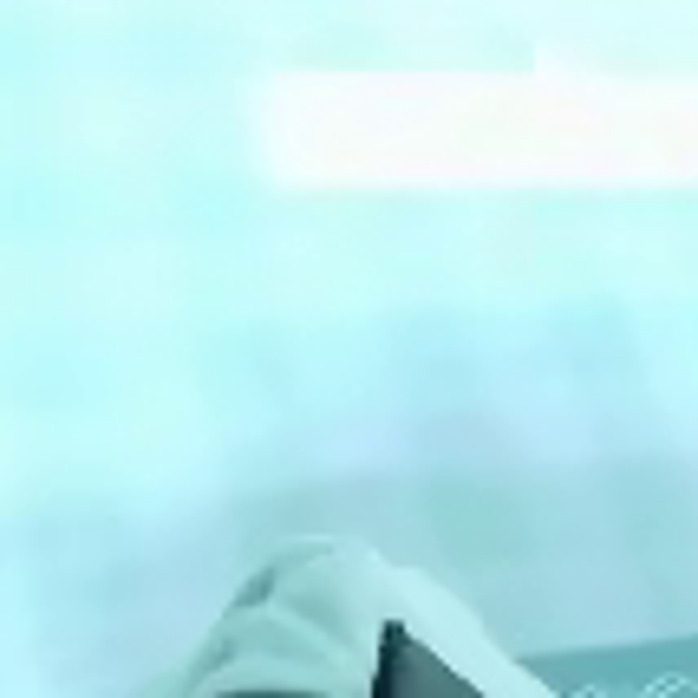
Measure the straight-line distance from the surface at [394, 257] to the surface at [3, 381]. Use cm. No need to be exact. Just the number. Answer: 17
Where along the depth axis is the surface at [61, 218], counting from the camera in cm? No need to be exact. Just the number. Answer: 63
What's the distance to the surface at [3, 381] from the camera position in cm? No need to be exact. Just the number. Answer: 59
Give the depth of the surface at [557, 316] relative to the camera. Use cm. No need to be exact. Just the number. Answer: 67
Camera distance of the surface at [3, 81] in cm? No need to be exact. Just the number. Answer: 65
The surface at [61, 218] to the surface at [205, 75], how far in cm? No need to be exact. Just the number. Answer: 10
Check whether the distance from the camera to the surface at [205, 75] is below 160 cm. Answer: yes
Distance between the surface at [9, 251] and the surface at [557, 316] please
Use cm. No need to be exact. Just the number. Answer: 23
